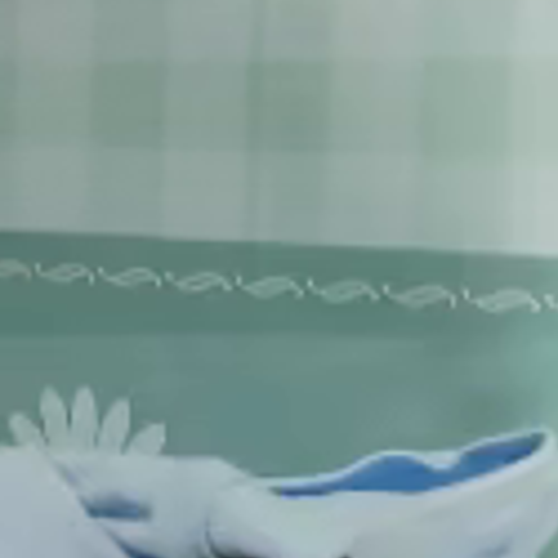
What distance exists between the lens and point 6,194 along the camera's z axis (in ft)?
1.685

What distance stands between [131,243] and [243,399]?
93 millimetres

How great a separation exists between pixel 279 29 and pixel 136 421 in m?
0.194

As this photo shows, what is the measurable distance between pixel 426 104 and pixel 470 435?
0.146 metres

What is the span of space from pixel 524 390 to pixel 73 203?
0.760ft

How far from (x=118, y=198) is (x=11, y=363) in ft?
0.327

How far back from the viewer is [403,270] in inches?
17.96

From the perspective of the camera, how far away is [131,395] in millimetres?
489

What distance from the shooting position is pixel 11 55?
512mm

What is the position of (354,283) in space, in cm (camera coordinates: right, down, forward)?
(3.4, 0.2, 46.3)

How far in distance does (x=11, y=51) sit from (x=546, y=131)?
259 mm

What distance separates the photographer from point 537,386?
43.6cm

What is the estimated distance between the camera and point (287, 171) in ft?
1.553

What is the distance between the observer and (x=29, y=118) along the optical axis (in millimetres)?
510

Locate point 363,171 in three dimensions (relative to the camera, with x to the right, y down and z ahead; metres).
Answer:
(0.038, -0.048, 0.463)

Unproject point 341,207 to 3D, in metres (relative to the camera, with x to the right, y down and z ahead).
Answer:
(0.028, -0.032, 0.466)

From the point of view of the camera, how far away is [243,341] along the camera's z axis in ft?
1.568

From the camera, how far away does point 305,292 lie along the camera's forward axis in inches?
18.48
